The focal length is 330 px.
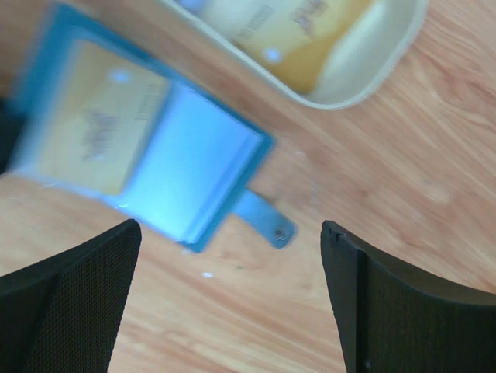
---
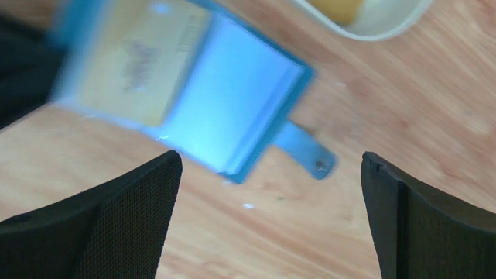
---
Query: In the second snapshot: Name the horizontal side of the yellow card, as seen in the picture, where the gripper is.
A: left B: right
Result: B
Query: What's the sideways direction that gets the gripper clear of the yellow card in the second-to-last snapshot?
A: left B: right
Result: B
